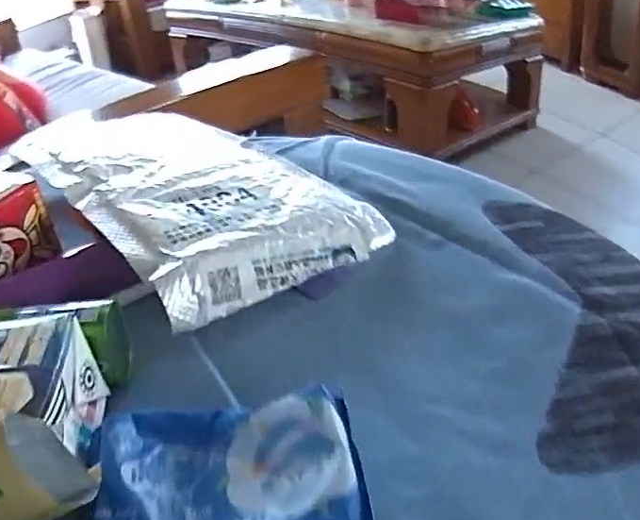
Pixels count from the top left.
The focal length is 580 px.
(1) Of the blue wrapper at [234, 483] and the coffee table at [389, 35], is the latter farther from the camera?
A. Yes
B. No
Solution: A.
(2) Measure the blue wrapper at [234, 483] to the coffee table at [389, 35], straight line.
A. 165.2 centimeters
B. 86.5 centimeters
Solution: A.
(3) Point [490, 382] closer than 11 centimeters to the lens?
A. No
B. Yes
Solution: A.
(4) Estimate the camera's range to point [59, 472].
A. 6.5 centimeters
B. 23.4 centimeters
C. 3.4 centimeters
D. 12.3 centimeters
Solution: D.
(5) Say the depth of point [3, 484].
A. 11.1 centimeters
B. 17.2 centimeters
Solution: A.
